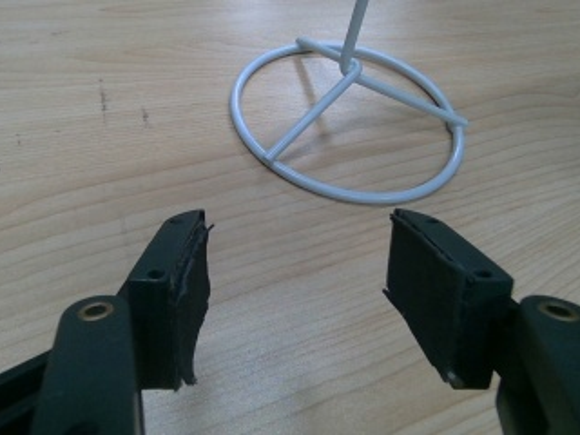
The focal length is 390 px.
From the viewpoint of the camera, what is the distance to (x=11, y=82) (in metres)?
0.211

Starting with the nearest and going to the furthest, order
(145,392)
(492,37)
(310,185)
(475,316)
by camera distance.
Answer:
(475,316)
(145,392)
(310,185)
(492,37)

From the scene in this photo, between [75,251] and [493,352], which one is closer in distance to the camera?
[493,352]

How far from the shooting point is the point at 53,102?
0.207 metres

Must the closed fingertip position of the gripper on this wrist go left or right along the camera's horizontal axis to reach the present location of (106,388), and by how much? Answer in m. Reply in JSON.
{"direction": "left", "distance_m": 0.024}

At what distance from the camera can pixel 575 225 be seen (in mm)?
215

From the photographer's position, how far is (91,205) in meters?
0.173

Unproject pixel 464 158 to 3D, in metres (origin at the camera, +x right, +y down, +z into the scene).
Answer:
(0.099, -0.034, 0.232)

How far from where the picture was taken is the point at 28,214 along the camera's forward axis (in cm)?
16.5

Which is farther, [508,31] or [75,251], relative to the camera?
[508,31]

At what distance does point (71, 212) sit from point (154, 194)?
38 mm

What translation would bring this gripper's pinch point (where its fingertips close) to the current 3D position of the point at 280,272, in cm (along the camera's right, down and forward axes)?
(-0.5, 1.6, 5.6)

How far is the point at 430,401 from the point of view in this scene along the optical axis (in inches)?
5.85

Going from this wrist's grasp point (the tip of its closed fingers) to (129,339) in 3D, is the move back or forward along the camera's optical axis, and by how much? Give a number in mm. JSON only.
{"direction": "back", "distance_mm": 56}

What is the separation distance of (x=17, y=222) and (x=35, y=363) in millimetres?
129

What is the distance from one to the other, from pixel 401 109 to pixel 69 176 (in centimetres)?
19.3

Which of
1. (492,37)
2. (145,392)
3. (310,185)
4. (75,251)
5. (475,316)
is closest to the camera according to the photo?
(475,316)

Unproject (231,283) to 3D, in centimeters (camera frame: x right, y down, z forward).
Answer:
(-2.5, 2.8, 16.3)

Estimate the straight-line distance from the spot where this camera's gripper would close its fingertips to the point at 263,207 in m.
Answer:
0.077

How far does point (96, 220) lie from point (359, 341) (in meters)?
0.124

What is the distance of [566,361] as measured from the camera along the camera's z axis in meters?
0.058

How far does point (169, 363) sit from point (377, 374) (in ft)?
0.335

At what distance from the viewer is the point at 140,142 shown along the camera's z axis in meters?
0.200

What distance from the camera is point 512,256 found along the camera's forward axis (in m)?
0.196

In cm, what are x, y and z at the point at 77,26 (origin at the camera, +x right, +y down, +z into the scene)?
(-14.3, -12.9, 25.2)

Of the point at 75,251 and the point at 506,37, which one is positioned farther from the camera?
the point at 506,37

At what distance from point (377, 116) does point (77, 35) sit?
0.201 metres
